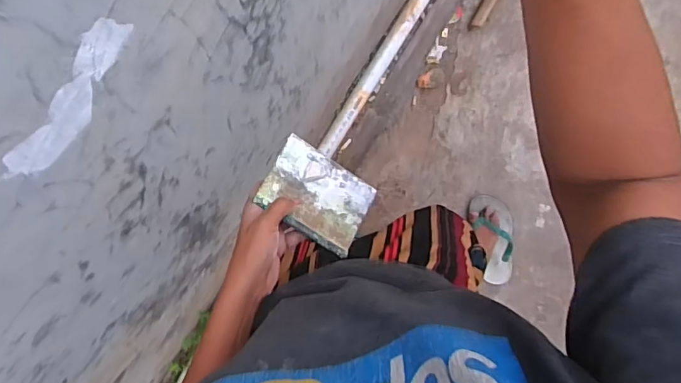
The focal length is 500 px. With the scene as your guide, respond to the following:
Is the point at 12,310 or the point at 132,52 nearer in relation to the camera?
the point at 132,52

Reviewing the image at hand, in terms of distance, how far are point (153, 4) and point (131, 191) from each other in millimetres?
220

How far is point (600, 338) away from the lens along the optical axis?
0.25 meters

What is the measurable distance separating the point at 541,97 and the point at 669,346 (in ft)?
0.48

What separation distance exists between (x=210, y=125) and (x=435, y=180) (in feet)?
2.95

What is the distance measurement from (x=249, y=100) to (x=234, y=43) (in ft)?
0.51

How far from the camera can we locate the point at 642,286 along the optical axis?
0.805 ft

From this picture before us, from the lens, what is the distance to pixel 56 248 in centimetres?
44.1

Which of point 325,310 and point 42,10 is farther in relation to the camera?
point 325,310

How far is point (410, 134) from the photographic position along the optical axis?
1.40 meters

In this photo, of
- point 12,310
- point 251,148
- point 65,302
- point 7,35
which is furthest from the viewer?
point 251,148

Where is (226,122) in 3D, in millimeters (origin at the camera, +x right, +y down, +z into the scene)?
(-152, -92, 650)

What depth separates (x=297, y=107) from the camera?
3.063 feet

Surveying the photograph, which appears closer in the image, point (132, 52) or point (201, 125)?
point (132, 52)

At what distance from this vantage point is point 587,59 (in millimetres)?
259

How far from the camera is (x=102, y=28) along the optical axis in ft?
1.08

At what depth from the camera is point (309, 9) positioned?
27.37 inches

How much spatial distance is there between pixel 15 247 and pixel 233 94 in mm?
312

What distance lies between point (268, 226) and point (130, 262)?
0.26m

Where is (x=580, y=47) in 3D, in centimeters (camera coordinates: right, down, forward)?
(11.8, -7.1, 25.4)

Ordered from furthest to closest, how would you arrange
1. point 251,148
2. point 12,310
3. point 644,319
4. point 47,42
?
point 251,148, point 12,310, point 47,42, point 644,319

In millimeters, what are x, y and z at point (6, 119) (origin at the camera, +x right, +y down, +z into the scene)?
(-208, -45, 297)

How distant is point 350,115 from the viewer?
1.35m
